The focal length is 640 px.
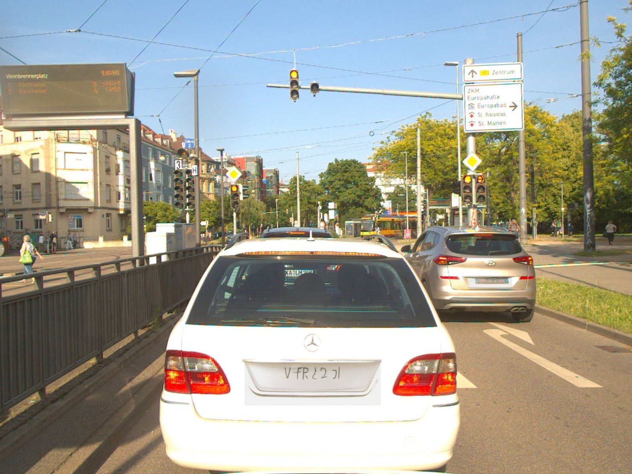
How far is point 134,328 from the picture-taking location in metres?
7.57

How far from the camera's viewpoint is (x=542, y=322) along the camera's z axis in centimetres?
1074

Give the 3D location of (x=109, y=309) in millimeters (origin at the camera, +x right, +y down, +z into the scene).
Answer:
(-2145, 718, 6623)

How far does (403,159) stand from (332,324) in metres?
67.2

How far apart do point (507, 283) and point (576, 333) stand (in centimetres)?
130

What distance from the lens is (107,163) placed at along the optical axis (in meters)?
78.6

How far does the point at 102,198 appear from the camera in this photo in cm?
7640

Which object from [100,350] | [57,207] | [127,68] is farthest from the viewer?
[57,207]

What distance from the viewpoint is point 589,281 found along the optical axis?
16.1 meters

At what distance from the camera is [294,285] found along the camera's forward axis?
3377mm

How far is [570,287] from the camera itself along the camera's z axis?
14.4 meters

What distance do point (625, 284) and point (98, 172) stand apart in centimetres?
6951

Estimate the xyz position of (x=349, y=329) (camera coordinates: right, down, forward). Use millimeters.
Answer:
(174, 456, 3318)

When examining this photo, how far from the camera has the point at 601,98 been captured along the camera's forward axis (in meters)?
26.7

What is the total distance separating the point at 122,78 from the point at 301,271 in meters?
5.78

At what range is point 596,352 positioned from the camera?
840cm

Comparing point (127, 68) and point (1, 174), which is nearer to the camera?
point (127, 68)

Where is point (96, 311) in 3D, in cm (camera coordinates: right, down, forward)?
(-216, 70, 626)

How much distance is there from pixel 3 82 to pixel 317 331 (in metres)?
6.83

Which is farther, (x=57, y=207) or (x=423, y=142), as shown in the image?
(x=57, y=207)

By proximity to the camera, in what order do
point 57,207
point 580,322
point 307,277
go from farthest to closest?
point 57,207 → point 580,322 → point 307,277

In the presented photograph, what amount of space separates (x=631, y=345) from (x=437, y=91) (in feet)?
37.9
